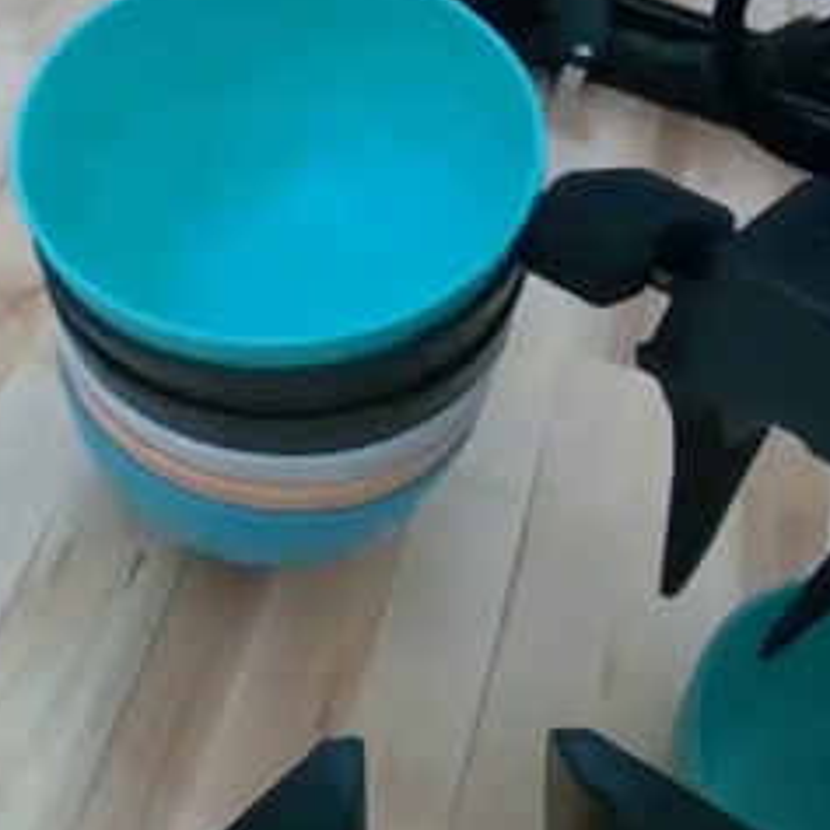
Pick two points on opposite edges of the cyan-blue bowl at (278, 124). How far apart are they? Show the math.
True span ≈ 14.4 cm
Edge pixels: (15, 161), (541, 161)
Span in pixels = 541 − 15 = 526 px
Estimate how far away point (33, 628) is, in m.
0.407
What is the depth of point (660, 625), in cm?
45.8
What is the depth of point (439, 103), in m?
0.342
